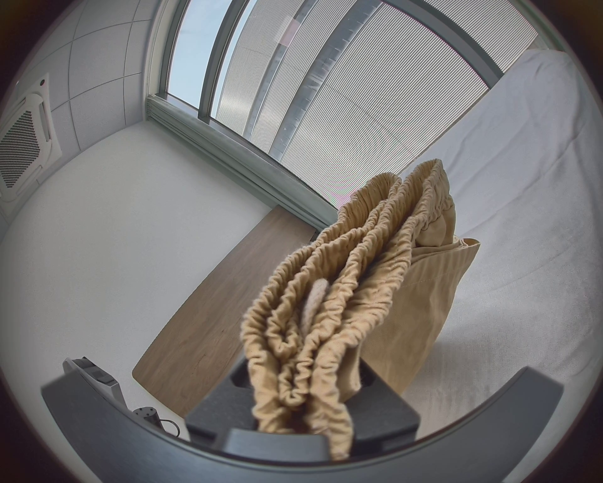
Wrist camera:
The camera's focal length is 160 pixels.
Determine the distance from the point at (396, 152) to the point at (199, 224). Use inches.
54.0 in

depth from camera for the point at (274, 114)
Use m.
1.006 m

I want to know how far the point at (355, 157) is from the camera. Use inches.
37.9 in

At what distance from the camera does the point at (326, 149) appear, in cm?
101.6 cm

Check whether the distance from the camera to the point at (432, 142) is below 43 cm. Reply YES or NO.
NO

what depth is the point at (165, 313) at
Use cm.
66.8 cm

